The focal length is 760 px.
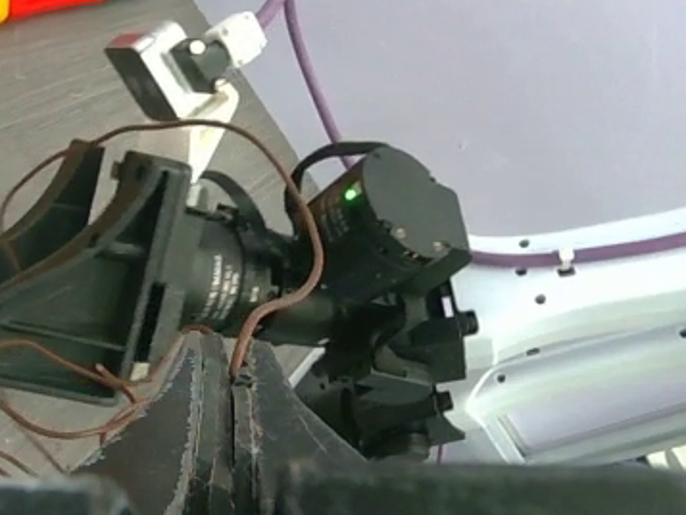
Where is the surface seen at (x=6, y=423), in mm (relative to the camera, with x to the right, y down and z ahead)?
(-198, 98, 422)

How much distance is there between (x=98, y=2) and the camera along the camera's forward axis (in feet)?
2.133

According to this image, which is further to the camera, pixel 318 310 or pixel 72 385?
pixel 318 310

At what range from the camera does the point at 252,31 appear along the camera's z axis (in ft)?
1.099

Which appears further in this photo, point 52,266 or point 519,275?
point 519,275

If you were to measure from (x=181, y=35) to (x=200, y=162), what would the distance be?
0.057 metres

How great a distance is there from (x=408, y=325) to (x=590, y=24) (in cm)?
43.9

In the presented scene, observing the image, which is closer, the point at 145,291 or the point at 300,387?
the point at 145,291

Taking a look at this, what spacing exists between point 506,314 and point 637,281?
67 mm

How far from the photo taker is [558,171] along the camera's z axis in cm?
76.1

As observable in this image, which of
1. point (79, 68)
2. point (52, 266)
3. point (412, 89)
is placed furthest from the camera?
point (412, 89)

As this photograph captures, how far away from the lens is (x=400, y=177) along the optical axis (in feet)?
1.080

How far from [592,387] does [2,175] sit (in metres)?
0.410

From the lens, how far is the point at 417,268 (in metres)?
0.327

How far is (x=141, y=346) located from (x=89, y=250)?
45mm

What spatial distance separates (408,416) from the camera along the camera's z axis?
512 mm

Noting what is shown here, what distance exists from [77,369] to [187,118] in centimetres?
11.4

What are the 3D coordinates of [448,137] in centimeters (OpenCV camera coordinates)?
(10.5, -12.2, 78.4)

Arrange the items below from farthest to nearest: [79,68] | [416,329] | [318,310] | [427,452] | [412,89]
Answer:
1. [412,89]
2. [79,68]
3. [427,452]
4. [416,329]
5. [318,310]

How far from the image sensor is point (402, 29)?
0.758 m

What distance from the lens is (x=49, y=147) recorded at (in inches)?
21.11

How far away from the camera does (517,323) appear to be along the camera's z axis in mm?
401

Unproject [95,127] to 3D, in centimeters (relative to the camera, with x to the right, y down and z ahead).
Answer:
(-19.8, -10.4, 58.3)
